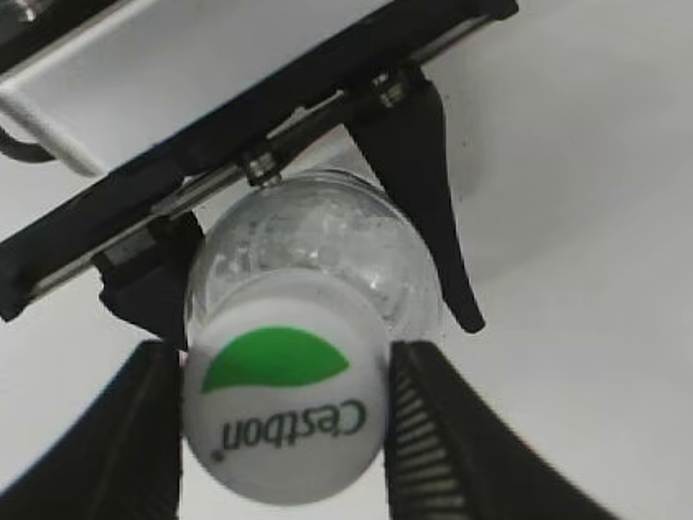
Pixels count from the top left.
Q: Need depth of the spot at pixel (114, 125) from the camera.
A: 12.3 cm.
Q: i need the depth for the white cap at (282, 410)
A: 10.9 cm.
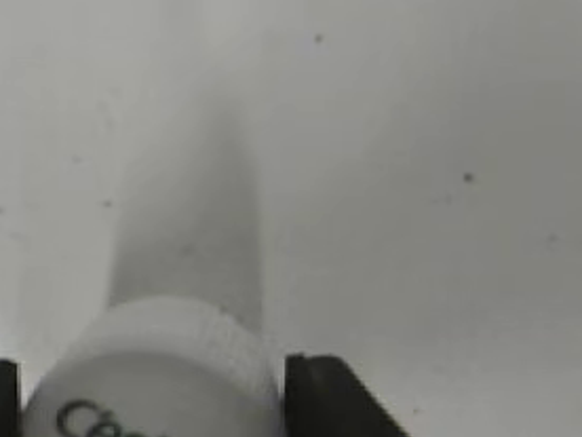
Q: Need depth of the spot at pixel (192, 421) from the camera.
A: 10.4 cm.
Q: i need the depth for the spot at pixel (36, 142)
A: 12.2 cm.
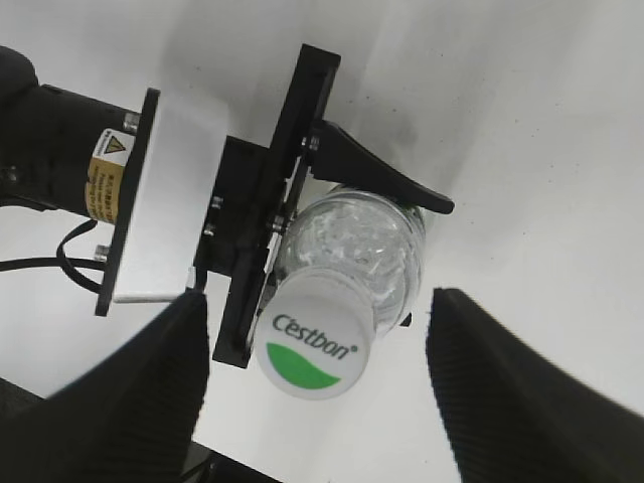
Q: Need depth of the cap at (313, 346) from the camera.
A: 12.4 cm.
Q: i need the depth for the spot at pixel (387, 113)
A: 28.4 cm.
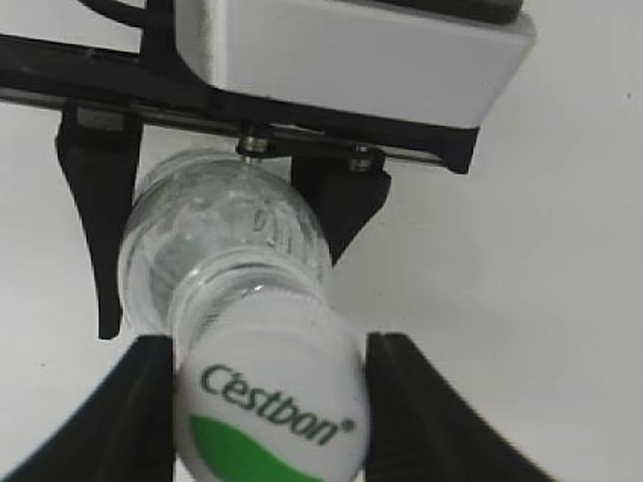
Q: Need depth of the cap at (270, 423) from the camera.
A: 10.6 cm.
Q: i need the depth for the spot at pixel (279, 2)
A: 13.3 cm.
